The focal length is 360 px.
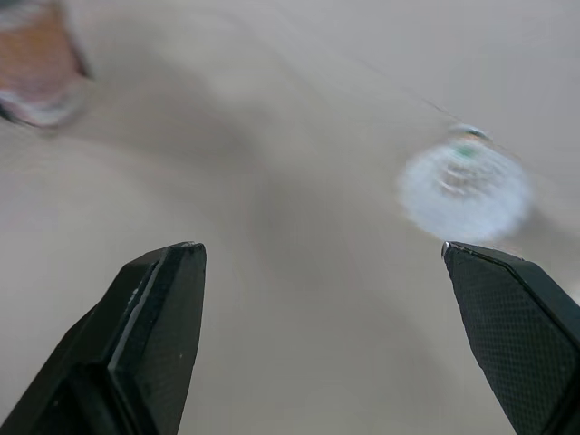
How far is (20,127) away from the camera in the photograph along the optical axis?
0.27 meters

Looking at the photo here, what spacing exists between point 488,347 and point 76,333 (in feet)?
0.28

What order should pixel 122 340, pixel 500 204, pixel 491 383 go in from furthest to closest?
pixel 500 204 → pixel 491 383 → pixel 122 340

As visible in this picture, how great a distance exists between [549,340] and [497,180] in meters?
0.15

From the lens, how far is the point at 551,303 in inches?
2.52

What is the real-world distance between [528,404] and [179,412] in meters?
0.07

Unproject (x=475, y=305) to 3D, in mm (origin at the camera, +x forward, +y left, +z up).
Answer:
(86, -45, -22)

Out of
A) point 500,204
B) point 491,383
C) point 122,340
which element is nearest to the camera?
point 122,340

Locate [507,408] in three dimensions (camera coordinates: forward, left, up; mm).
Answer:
(72, -45, -39)

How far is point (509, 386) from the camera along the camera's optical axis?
0.07 meters

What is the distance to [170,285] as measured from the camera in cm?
7.1

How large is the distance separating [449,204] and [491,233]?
0.103 ft

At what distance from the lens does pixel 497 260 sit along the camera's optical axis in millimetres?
78

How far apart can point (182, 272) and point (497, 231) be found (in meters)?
0.16

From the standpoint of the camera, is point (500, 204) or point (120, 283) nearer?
point (120, 283)

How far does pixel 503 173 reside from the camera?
193 mm

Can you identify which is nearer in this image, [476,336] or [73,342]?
[73,342]

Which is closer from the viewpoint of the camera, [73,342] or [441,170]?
[73,342]

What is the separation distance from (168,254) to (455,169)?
18.5 cm

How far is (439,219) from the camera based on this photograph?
197 millimetres

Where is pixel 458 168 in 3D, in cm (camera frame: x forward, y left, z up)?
(20.9, -9.9, 3.0)

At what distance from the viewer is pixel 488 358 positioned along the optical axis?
0.08m

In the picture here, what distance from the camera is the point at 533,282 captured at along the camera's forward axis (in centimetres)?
6.9
